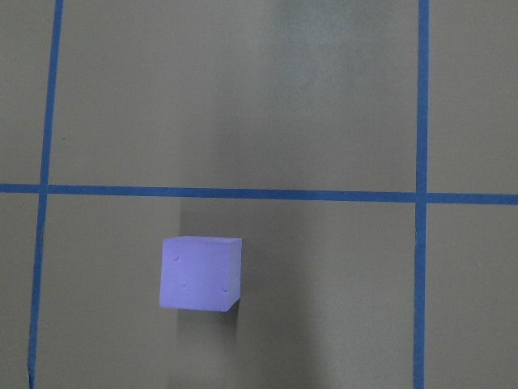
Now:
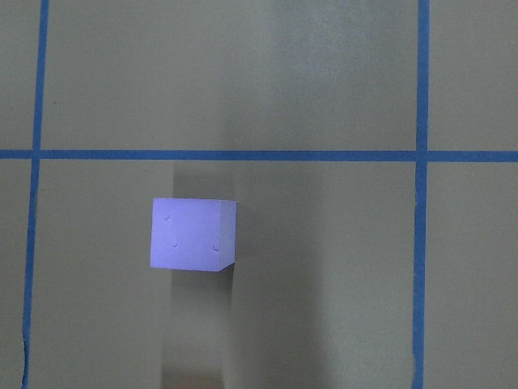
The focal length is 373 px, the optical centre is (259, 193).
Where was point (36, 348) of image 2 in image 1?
[41, 382]
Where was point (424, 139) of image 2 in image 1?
[423, 182]
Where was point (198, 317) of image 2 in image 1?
[204, 352]
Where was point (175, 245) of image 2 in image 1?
[184, 285]
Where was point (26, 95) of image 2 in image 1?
[34, 130]
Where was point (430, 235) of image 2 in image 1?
[429, 274]
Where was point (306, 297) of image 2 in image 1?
[310, 333]
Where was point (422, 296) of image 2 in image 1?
[422, 333]
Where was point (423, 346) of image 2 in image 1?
[423, 382]
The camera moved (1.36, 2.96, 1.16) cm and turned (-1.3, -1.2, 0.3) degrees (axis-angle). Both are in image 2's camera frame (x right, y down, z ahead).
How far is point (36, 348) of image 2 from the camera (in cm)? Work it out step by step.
Match in image 1: (41, 382)
Lens distortion: small
Without the rotation = (41, 382) rotated by (1.3, 1.2, -0.3) degrees = (55, 370)
Shift in y = 370 - 348 = 22 px
Pixels from centre = 370 - 193 = 177 px
Depth = (focal length · move down - pixels from centre · move ahead) / shift = (373 · 2.96 - 177 · 1.16) / 22 = (1104.08 - 205.32) / 22 = 898.76 / 22 = 40.9 cm
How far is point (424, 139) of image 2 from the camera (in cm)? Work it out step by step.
Match in image 1: (423, 182)
Lens distortion: small
Without the rotation = (423, 182) rotated by (1.3, 1.2, -0.3) degrees = (432, 172)
Shift in y = 172 - 139 = 33 px
Pixels from centre = 172 - 193 = -21 px
Depth = (focal length · move down - pixels from centre · move ahead) / shift = (373 · 2.96 - (-21) · 1.16) / 33 = (1104.08 - (-24.36)) / 33 = 1128.44 / 33 = 34.2 cm
